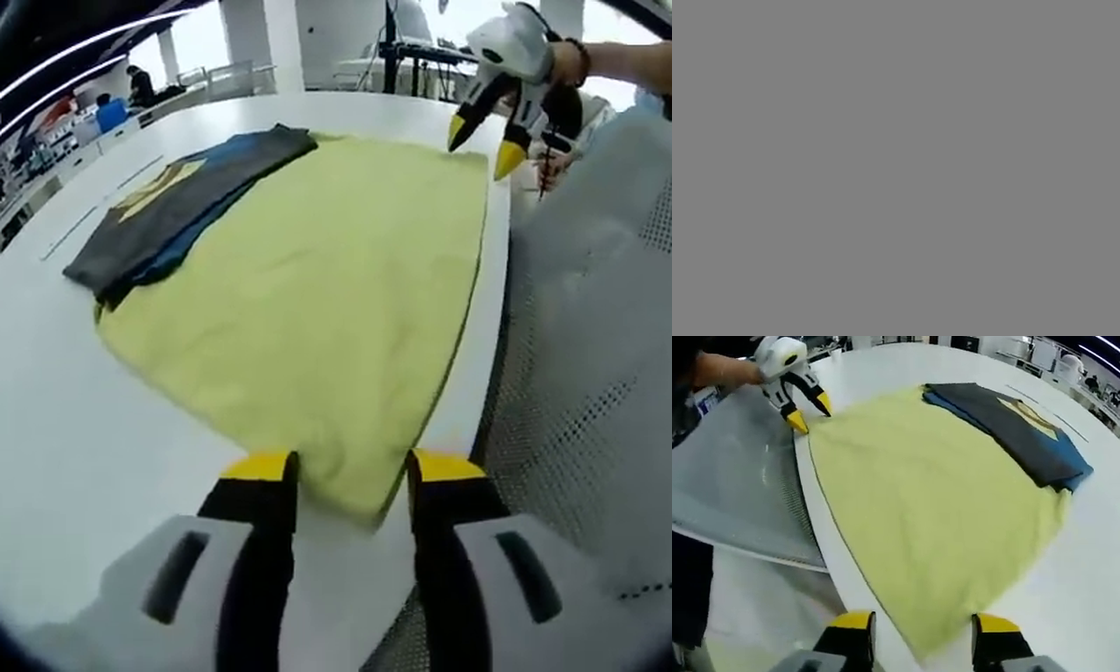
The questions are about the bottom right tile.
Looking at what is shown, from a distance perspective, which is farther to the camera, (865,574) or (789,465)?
(789,465)

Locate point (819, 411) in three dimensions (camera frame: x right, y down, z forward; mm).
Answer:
(-164, -196, 329)

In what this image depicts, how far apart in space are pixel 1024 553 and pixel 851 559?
0.487ft

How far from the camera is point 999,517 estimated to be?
0.149 m

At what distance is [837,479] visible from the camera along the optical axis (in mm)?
196

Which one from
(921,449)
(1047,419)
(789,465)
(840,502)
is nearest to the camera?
(840,502)

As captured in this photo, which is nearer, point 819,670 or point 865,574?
point 819,670

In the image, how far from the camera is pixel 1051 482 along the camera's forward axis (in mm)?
164

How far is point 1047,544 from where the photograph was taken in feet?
0.420

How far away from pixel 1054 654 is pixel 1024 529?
0.124 m

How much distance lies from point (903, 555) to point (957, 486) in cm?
8.6

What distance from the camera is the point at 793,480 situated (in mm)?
217

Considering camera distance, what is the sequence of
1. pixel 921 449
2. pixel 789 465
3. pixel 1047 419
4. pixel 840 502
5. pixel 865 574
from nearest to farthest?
1. pixel 865 574
2. pixel 840 502
3. pixel 921 449
4. pixel 789 465
5. pixel 1047 419

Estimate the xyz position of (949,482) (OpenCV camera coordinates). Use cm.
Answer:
(5.2, -2.2, 17.7)

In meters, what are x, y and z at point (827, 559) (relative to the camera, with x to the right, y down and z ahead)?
(-0.060, 0.045, 0.147)

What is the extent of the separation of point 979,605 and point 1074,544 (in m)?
0.133

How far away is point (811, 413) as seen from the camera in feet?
1.080

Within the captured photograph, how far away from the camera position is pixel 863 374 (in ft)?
1.536

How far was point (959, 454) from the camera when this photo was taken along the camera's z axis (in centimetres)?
20.0

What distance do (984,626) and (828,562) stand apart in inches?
5.00

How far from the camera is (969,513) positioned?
154mm

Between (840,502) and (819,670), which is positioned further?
(840,502)

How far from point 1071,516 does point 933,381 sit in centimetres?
40.4
